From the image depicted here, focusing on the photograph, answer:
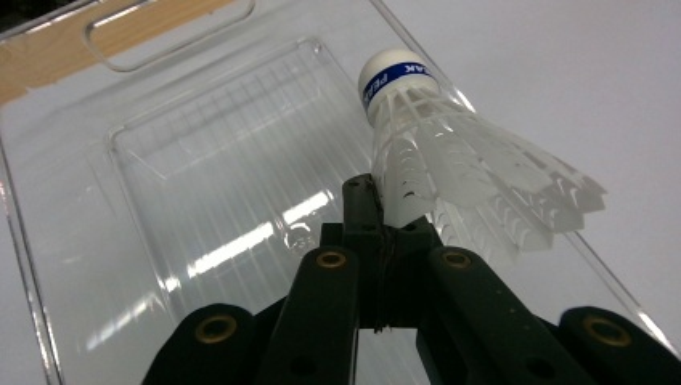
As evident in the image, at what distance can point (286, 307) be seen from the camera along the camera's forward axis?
0.06 meters

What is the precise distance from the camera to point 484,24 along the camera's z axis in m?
0.23

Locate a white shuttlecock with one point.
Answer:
(448,161)

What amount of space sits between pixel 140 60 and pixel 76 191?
0.314 feet

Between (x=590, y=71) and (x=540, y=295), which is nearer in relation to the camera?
(x=540, y=295)

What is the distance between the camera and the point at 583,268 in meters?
0.17

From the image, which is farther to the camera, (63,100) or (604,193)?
(63,100)

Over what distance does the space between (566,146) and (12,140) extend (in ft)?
1.10

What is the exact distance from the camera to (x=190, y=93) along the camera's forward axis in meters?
0.22

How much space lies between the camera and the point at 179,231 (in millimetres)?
192

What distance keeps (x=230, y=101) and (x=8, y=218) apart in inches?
5.66

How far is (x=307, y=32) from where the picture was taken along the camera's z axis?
232mm

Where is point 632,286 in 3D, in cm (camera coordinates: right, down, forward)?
(14.4, 4.6, 17.1)

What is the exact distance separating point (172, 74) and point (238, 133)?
0.07 m

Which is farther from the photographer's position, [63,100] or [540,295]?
[63,100]

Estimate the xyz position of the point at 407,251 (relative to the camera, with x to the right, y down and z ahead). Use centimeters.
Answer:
(1.6, 1.4, 8.2)

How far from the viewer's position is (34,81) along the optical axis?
231 millimetres

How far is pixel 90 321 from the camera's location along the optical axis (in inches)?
7.05
